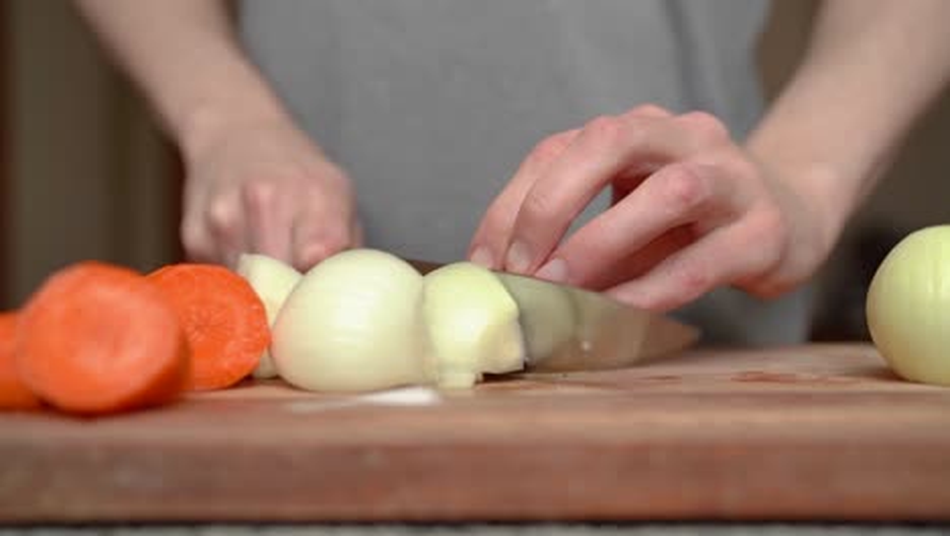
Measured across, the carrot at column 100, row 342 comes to six centimetres.
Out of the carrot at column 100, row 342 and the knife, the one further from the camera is the knife.
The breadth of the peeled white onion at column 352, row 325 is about seven centimetres.
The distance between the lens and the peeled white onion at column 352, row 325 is seventy-nine centimetres.
